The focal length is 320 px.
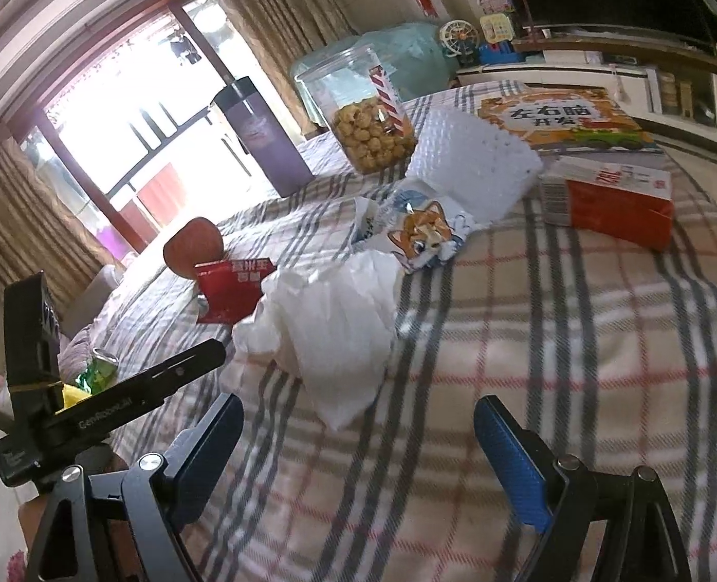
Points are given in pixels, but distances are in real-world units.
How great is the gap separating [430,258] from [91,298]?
218.3 centimetres

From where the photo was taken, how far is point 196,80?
2427 mm

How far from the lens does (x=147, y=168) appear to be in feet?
8.517

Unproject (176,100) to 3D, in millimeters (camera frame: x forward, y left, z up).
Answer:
(2476, 1883, 2032)

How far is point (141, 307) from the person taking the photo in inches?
19.11

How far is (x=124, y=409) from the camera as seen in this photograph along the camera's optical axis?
0.371ft

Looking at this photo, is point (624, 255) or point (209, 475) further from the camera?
point (624, 255)

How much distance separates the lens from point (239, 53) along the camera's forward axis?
181.1 cm

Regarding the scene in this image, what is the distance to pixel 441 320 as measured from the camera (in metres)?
0.164

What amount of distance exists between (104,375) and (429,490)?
470mm

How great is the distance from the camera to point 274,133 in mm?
395

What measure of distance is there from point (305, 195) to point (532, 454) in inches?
16.02

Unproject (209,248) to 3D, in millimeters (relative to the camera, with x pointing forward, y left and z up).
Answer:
(396, 201, 60)

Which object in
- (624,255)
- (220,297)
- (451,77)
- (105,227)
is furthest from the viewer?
(105,227)

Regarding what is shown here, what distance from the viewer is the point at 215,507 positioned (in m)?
0.148

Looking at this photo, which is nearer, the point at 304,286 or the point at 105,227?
the point at 304,286

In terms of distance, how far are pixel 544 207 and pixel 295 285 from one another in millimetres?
150

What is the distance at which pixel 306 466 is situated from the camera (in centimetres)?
14.3

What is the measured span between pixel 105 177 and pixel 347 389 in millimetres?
3590

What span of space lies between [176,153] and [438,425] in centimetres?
360.2

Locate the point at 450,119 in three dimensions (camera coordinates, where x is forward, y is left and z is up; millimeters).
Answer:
(173, -58, 109)

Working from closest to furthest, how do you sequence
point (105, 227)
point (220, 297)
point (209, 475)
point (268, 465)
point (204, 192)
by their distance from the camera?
point (209, 475), point (268, 465), point (220, 297), point (105, 227), point (204, 192)
